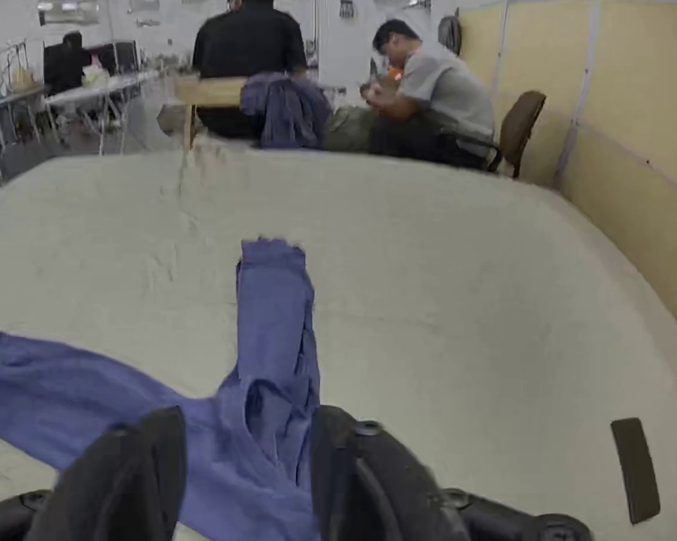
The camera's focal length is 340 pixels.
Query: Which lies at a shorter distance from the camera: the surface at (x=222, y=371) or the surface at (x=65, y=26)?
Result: The surface at (x=222, y=371)
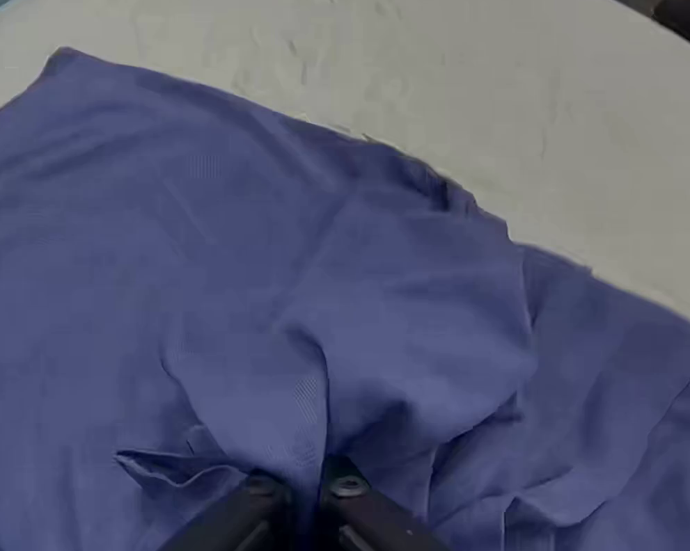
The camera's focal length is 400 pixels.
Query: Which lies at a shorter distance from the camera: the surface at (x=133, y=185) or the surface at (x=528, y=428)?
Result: The surface at (x=528, y=428)
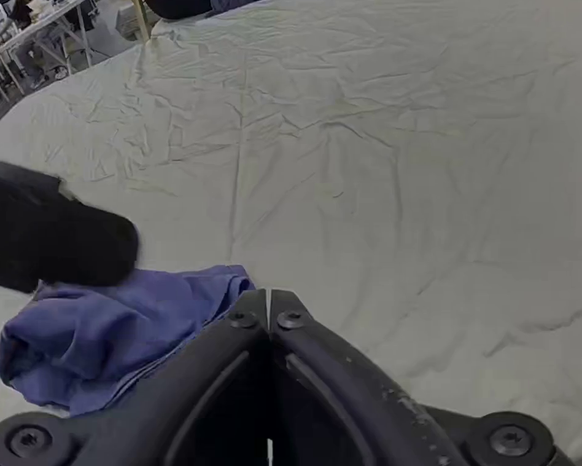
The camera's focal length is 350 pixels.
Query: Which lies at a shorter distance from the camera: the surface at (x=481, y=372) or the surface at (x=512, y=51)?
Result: The surface at (x=481, y=372)
